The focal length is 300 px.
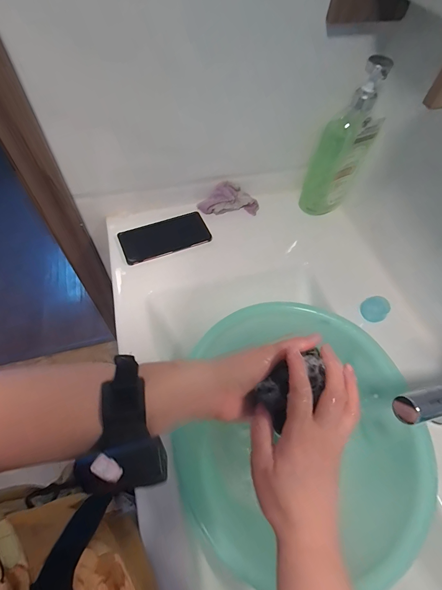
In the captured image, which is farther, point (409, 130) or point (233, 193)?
point (233, 193)

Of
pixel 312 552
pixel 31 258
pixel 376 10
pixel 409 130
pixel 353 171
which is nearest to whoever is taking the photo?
pixel 312 552

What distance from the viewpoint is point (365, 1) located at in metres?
0.431

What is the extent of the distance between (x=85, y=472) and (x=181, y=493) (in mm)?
208

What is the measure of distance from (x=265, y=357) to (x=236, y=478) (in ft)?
0.977

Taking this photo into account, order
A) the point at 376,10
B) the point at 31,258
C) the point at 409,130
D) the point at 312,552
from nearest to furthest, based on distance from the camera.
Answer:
the point at 312,552 → the point at 376,10 → the point at 409,130 → the point at 31,258

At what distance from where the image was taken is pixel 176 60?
552 mm

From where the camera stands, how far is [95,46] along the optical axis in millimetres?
492

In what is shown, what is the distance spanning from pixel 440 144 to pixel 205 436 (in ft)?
1.953

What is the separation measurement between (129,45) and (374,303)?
596mm

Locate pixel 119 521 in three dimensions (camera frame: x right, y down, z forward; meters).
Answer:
(-0.127, 0.283, 0.381)

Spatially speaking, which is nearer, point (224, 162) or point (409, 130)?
point (409, 130)

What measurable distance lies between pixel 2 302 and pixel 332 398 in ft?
6.636

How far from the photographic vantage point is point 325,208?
669 mm

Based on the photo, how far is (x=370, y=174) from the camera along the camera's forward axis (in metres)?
0.569

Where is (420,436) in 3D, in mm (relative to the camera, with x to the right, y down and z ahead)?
(277, 196, 421)

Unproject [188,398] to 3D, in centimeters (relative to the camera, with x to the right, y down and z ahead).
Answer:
(-3.1, 9.9, 29.0)

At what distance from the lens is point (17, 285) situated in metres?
1.770

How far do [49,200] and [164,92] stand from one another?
1.040 ft

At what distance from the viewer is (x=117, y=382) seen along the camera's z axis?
27.1 cm

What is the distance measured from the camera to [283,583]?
0.227 meters

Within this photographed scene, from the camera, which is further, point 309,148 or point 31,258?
point 31,258

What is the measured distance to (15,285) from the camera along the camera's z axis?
176.8cm
